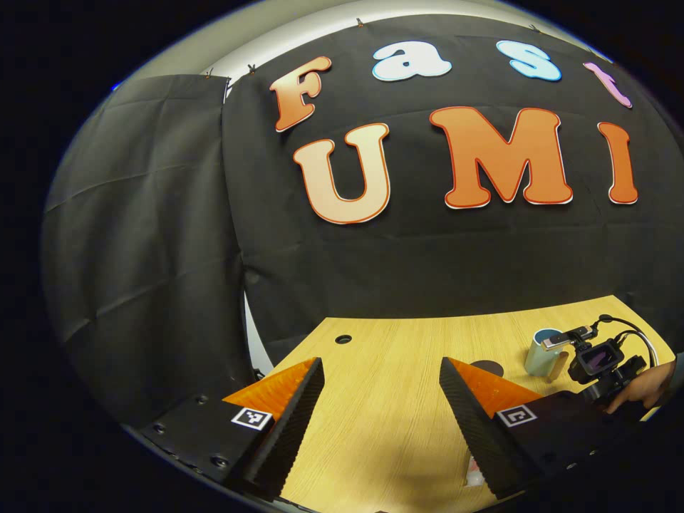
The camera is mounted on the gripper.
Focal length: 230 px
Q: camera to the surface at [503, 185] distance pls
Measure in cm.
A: 40.4
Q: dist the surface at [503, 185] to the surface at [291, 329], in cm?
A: 88.0
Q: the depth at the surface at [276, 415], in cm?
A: 7.2
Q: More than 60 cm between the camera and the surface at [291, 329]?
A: yes
